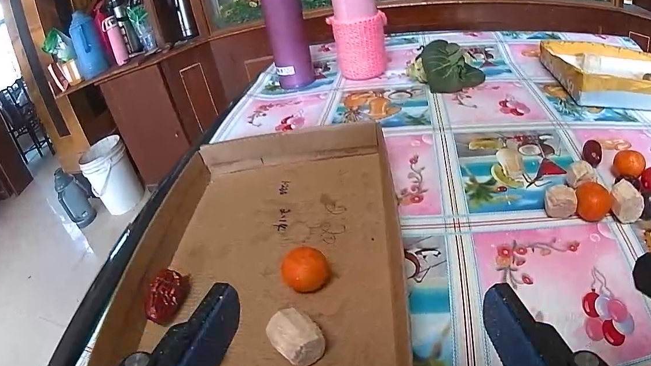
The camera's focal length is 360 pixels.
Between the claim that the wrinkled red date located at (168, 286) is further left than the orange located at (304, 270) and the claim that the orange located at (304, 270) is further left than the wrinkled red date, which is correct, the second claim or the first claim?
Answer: the first claim
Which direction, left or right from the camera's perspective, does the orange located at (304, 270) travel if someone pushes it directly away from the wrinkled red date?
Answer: right
